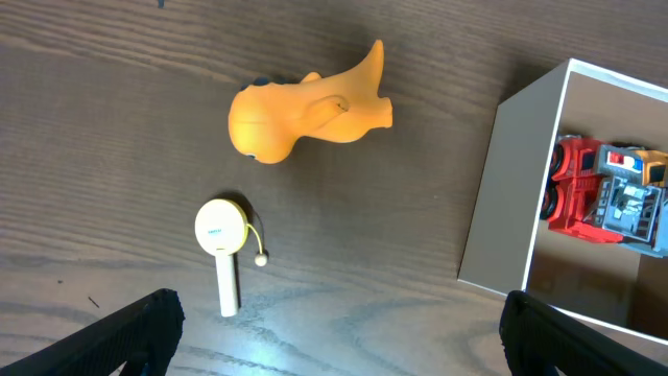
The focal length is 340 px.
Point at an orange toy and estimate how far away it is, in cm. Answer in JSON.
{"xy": [328, 109], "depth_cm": 26.0}
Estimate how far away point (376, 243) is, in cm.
32.5
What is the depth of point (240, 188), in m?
0.32
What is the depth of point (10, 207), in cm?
30.2
